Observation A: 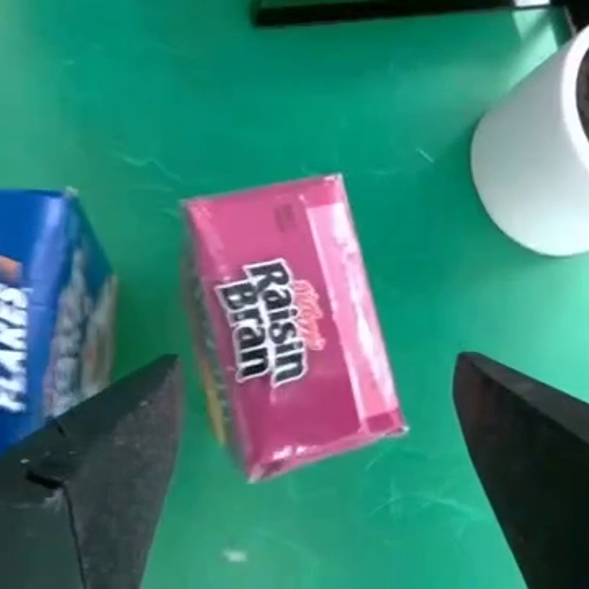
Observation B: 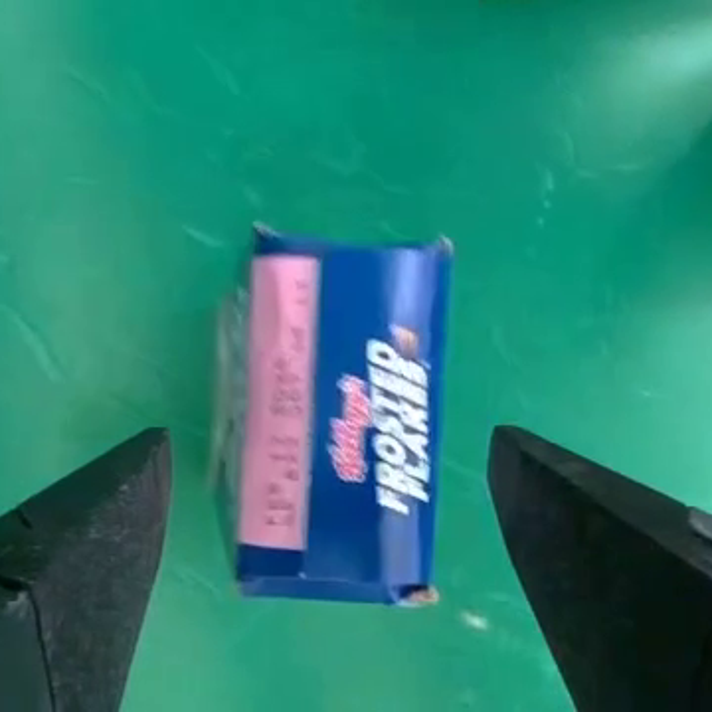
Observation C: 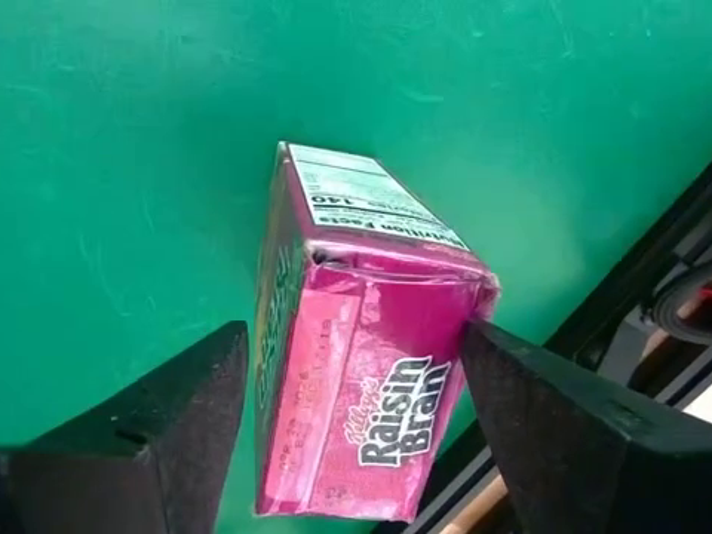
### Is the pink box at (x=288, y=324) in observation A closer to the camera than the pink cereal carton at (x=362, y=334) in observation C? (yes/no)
No

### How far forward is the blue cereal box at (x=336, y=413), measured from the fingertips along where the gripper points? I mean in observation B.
11 mm

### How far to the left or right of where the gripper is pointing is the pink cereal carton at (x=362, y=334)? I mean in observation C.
2 mm to the left

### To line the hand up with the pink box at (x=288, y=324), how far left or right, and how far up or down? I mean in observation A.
9 mm to the left, then 3 mm up

